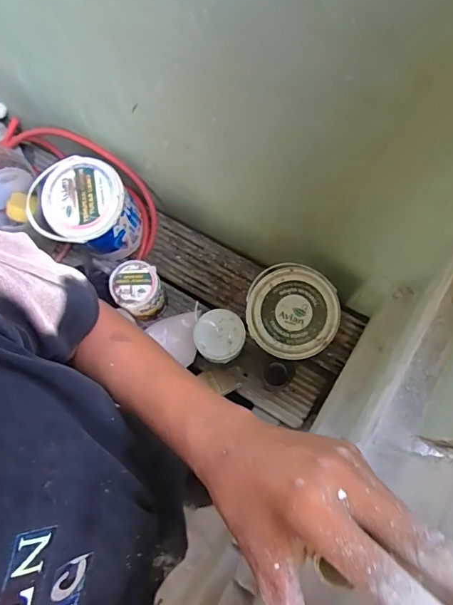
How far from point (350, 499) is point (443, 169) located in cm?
44.9

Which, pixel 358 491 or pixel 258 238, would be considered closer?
pixel 358 491

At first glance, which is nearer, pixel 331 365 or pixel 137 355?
pixel 137 355

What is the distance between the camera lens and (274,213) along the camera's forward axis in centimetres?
89.8

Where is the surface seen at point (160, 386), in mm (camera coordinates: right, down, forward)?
(-52, 67, 335)

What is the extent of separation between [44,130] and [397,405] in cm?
98.4

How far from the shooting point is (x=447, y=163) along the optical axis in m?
0.51

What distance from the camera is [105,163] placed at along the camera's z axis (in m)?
0.98

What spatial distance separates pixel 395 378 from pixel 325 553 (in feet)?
1.16

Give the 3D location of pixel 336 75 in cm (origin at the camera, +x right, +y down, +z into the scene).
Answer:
(13.2, -27.2, 53.6)

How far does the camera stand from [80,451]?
0.925 ft

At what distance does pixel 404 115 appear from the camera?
505mm

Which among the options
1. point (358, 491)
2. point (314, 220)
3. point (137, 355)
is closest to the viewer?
point (358, 491)

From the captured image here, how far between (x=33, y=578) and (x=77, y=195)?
85.5 cm

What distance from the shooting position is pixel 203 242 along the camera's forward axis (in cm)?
112.6

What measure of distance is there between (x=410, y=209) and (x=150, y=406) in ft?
1.53

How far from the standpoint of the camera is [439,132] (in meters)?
0.49

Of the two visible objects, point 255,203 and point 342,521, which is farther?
point 255,203

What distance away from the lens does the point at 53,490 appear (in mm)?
246

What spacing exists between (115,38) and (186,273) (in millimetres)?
534

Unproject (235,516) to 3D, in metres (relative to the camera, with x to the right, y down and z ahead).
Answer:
(0.005, 0.122, 0.236)

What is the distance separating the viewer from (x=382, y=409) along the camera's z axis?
487 millimetres

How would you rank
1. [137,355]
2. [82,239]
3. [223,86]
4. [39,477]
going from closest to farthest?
[39,477] < [137,355] < [223,86] < [82,239]
